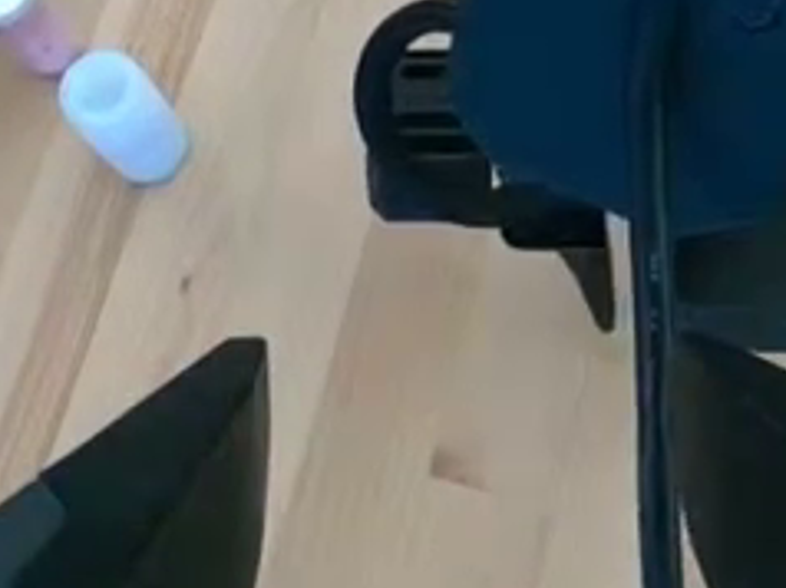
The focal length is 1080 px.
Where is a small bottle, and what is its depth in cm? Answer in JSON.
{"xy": [110, 104], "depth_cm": 38.9}
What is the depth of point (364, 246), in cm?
42.6
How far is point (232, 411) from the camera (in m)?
0.09
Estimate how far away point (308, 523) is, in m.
0.40
